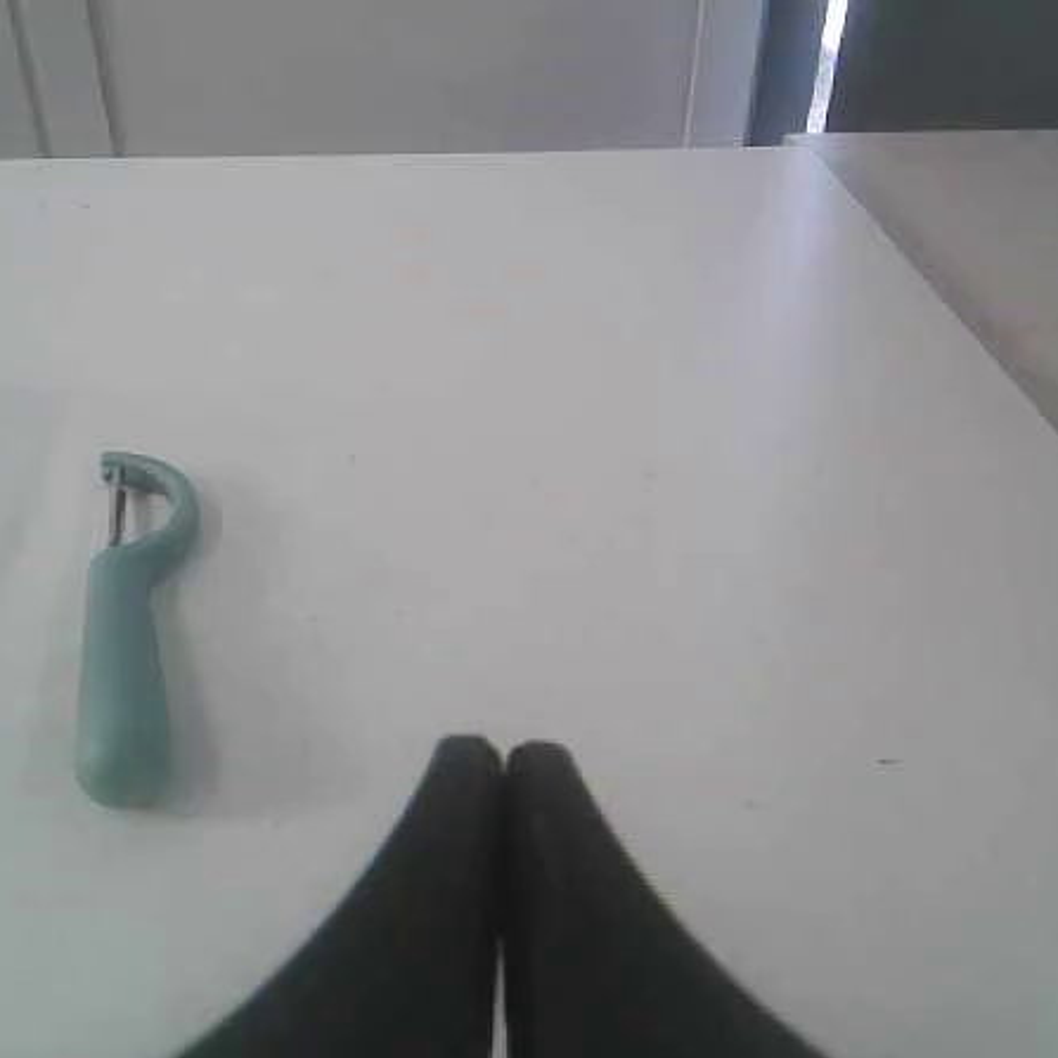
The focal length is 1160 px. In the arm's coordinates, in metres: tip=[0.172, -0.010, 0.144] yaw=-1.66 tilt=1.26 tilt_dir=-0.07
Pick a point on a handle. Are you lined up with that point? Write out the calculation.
Handle: at (124, 720)
Spot straight below the gripper: below the image
Offset right in the image ≈ -0.102 m
Offset up in the image ≈ 0.135 m
Image right, in the arm's axes = (cos(yaw), sin(yaw)) = (cos(-1.66), sin(-1.66)) = (-0.089, -0.996)
Image up, in the arm's axes = (-sin(yaw), cos(yaw)) = (0.996, -0.089)
Move = offset right * image right + offset up * image up = -0.102 * (-0.089, -0.996) + 0.135 * (0.996, -0.089) = (0.144, 0.090) m
Target = tip + move = (0.172, -0.010) + (0.144, 0.090) = (0.316, 0.080) m
Length of the move = sqrt(0.144^2 + 0.090^2) = 0.170 m
Lined up (within 0.02 m)? 0.170 >= 0.02, so no
